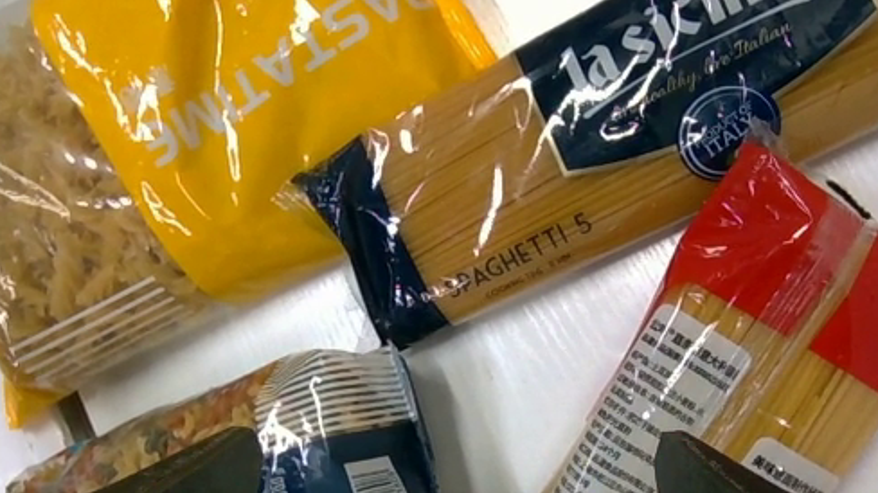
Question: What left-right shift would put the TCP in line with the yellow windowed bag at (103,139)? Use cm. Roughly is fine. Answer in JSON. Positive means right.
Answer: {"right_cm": -14}

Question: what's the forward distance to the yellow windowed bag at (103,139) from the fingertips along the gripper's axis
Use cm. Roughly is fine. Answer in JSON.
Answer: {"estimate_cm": 15}

